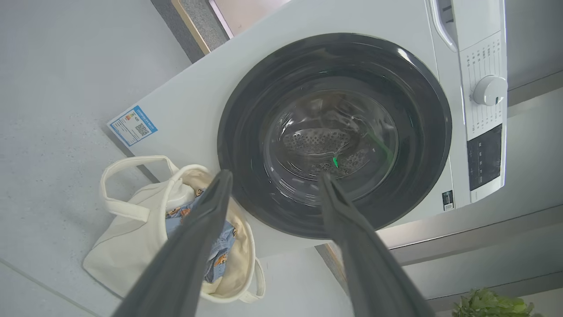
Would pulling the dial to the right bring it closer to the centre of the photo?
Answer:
No.
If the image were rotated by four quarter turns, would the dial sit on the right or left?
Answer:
Right.
